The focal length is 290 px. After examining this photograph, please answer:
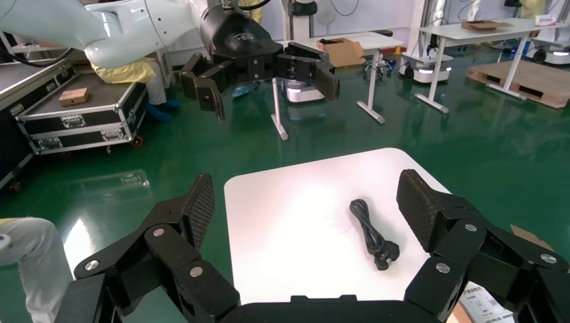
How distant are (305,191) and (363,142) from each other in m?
1.719

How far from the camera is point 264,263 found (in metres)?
0.623

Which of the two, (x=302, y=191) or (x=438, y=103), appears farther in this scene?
(x=438, y=103)

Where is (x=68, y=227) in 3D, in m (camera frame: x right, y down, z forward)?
(-1.326, 0.383, 1.765)

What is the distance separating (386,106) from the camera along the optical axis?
2.961m

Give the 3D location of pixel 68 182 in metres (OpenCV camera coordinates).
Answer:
(-1.615, 0.132, 2.145)

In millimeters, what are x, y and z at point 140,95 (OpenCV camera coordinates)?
(-1351, -633, 2684)

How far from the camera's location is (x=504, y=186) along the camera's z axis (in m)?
1.847

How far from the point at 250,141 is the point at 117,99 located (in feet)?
3.564

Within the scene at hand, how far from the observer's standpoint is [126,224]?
1.770 m

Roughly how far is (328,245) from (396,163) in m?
0.388

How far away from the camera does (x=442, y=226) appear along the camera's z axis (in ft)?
0.366

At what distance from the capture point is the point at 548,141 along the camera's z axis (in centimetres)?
227.0

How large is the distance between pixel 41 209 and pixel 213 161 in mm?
1158

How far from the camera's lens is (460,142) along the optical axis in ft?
7.601

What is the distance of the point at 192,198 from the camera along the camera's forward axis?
0.122m

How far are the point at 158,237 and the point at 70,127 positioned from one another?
2.627m

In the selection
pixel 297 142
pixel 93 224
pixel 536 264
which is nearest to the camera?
pixel 536 264

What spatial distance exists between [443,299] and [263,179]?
31.27 inches

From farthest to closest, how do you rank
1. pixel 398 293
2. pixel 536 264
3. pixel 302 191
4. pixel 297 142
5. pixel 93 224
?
pixel 297 142, pixel 93 224, pixel 302 191, pixel 398 293, pixel 536 264

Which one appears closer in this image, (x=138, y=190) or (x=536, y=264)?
(x=536, y=264)

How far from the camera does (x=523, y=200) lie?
1.740m
